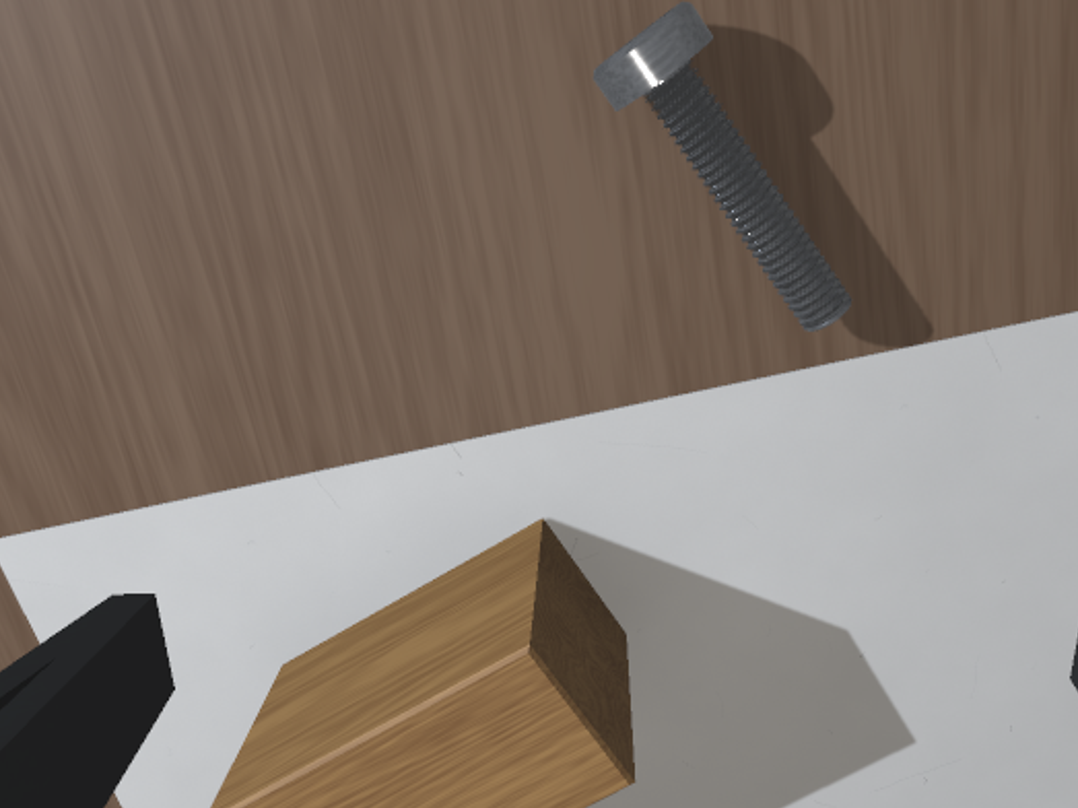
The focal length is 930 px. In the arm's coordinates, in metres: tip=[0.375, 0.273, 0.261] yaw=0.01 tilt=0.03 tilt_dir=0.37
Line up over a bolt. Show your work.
Bolt: pixel (722, 159)
Spot straight below the gripper: (604, 279)
Error right in the image ~ 0.030 m
Error up in the image ~ 0.036 m
Image right, in the arm's axes = (cos(yaw), sin(yaw)) = (cos(0.01), sin(0.01)) = (1.000, 0.010)
Image up, in the arm's axes = (-sin(yaw), cos(yaw)) = (-0.010, 1.000)
Move = error right * image right + error up * image up = 0.030 * (1.000, 0.010) + 0.036 * (-0.010, 1.000) = (0.030, 0.036) m
New position = tip + move = (0.375, 0.273) + (0.030, 0.036) = (0.405, 0.309) m
Length of the move = sqrt(0.030**2 + 0.036**2) = 0.047 m
Lined up before moving (within 0.02 m)? 0.047 >= 0.02, so no
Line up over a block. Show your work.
Block: pixel (438, 724)
Spot straight below the gripper: (604, 279)
Error right in the image ~ -0.044 m
Error up in the image ~ -0.097 m
Image right, in the arm's axes = (cos(yaw), sin(yaw)) = (cos(0.01), sin(0.01)) = (1.000, 0.010)
Image up, in the arm's axes = (-sin(yaw), cos(yaw)) = (-0.010, 1.000)
Move = error right * image right + error up * image up = -0.044 * (1.000, 0.010) + (-0.097) * (-0.010, 1.000) = (-0.043, -0.097) m
New position = tip + move = (0.375, 0.273) + (-0.043, -0.097) = (0.332, 0.176) m
Length of the move = sqrt((-0.043)**2 + (-0.097)**2) = 0.106 m
Lined up before moving (within 0.02 m)? 0.106 >= 0.02, so no
